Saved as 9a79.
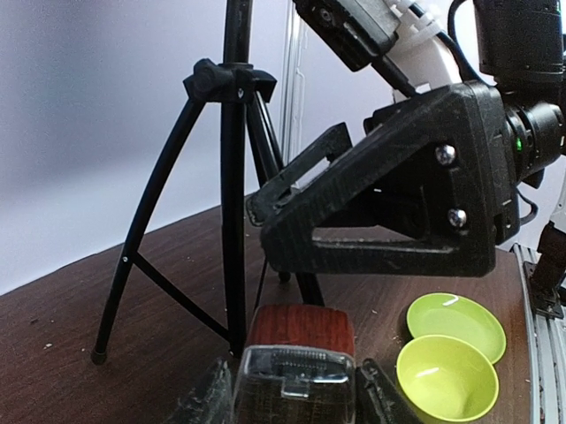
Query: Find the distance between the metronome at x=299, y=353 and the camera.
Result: Approx. 3 in
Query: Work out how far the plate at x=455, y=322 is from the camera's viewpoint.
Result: Approx. 14 in
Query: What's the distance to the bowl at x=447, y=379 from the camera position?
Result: Approx. 11 in
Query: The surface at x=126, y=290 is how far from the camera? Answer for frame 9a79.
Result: Approx. 16 in
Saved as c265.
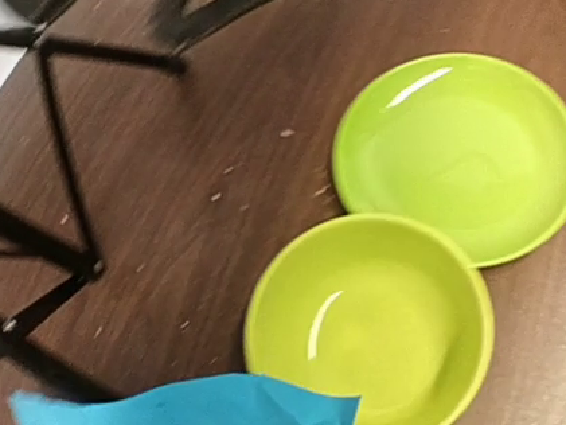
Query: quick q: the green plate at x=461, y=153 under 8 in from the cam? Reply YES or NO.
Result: NO
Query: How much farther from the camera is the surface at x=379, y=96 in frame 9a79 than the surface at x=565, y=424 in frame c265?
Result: 21 in
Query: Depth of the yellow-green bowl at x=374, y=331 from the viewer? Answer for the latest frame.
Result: Approx. 9 in
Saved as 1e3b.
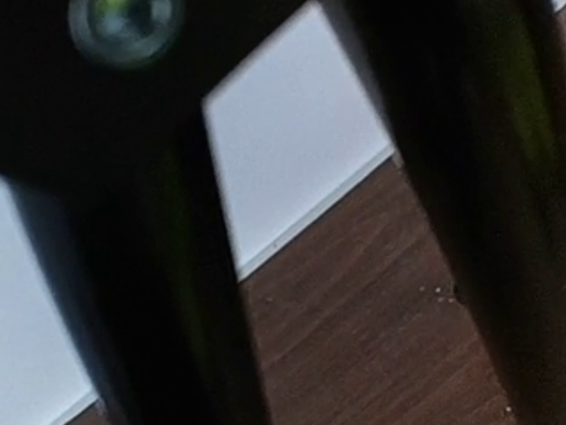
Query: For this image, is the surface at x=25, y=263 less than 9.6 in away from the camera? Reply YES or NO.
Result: NO
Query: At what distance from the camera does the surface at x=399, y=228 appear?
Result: Approx. 17 in
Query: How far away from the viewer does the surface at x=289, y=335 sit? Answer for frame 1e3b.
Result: Approx. 16 in
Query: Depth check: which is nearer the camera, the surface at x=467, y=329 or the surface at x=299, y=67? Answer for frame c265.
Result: The surface at x=467, y=329
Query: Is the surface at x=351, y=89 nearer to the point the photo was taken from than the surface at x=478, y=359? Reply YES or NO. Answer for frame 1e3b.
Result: NO
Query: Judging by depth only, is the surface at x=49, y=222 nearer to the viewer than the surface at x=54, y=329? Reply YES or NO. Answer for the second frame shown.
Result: NO
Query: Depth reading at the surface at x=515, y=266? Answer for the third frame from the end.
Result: Approx. 21 in
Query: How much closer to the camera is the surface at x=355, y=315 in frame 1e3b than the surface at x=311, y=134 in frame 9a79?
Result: 19 in
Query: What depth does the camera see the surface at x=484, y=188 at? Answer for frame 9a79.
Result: Approx. 3 in
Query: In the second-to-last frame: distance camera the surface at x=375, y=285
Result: Approx. 10 in
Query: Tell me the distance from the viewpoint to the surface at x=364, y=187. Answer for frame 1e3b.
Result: Approx. 19 in
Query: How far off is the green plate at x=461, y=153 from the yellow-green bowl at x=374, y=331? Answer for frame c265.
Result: Approx. 5 in
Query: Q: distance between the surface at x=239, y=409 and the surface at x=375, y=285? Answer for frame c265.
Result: Approx. 6 in
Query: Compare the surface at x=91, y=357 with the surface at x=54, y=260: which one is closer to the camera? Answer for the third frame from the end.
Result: The surface at x=91, y=357
